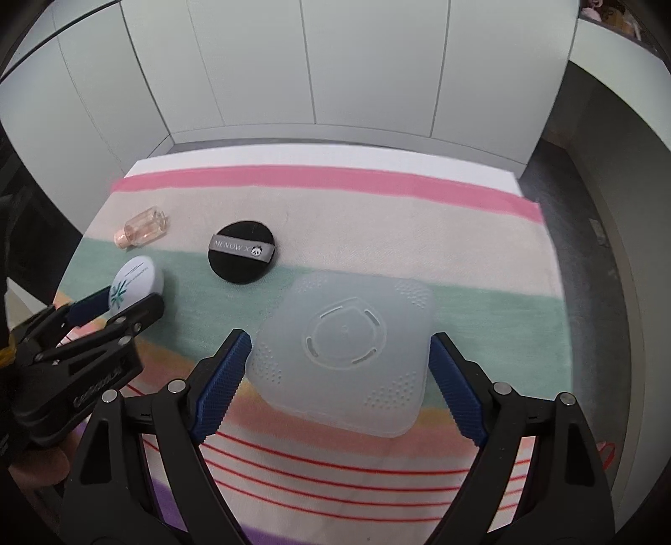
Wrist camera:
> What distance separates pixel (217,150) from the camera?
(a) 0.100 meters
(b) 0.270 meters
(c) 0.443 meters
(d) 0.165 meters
b
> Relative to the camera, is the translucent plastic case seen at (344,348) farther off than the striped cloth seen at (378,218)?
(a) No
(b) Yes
a
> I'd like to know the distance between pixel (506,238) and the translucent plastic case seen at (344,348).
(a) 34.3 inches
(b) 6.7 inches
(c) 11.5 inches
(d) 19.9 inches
b
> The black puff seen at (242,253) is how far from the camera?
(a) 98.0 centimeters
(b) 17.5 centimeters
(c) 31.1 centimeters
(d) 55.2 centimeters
b
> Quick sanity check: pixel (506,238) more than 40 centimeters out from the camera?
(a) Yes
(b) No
b
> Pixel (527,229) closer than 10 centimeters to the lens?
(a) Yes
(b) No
b
